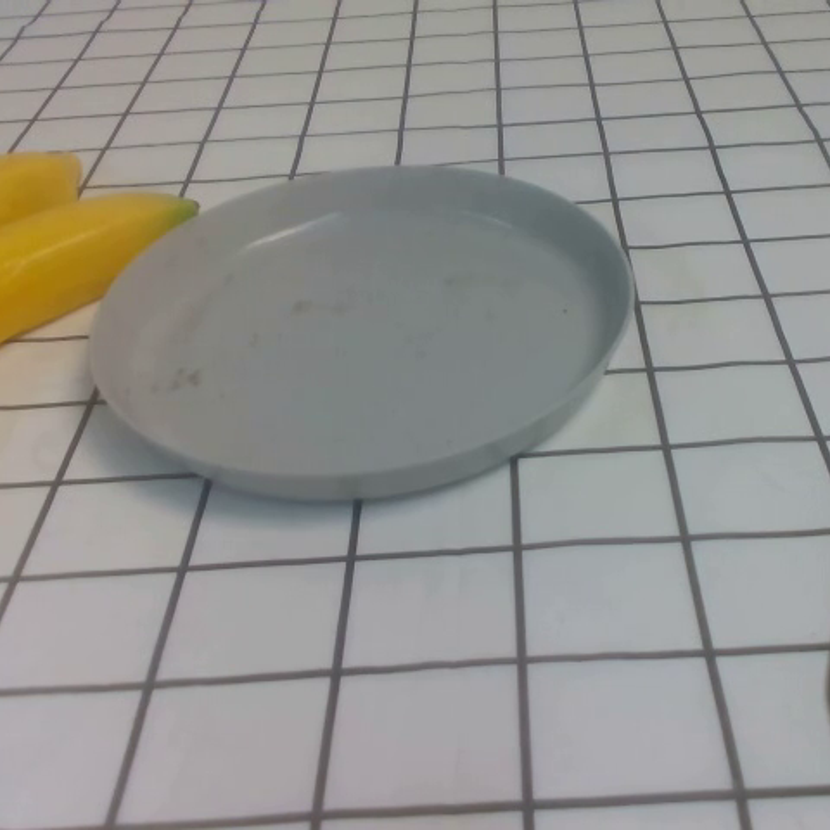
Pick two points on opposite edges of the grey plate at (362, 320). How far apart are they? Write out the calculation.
True size ≈ 18.7 cm
Opposite edges: (88, 349), (628, 319)
Size in pixels = √((628 - 88)² + (349 - 319)²) = 541 px
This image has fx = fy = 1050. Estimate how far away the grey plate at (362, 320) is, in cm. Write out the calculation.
Distance from the camera = focal length · true size / size in pixels = 1050 · 18.7 / 541 = 36.3 cm
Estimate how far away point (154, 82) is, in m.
0.602
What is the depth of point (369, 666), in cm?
27.6
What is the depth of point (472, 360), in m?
0.371
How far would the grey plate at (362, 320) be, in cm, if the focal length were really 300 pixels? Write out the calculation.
Distance from the camera = focal length · true size / size in pixels = 300 · 18.7 / 541 = 10.4 cm
